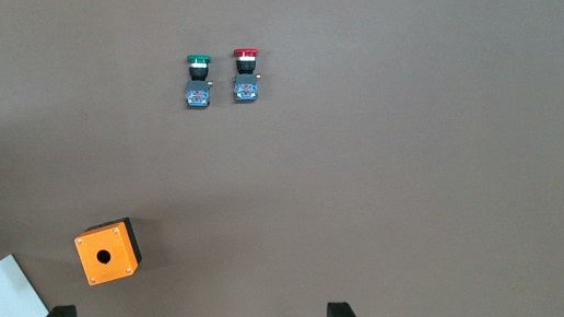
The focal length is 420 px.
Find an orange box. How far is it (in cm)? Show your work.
Position in the image: (108, 248)
Edge pixels: (81, 260), (135, 243)
Apparent size = √((135 - 81)² + (260 - 243)²) = 57 px
True size ≈ 8.4 cm
Distance = focal length · true size / apparent size = 420 · 8.4 / 57 = 61.9 cm
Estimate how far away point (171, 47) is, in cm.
66.6
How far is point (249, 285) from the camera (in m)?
0.710
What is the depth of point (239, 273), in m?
0.708
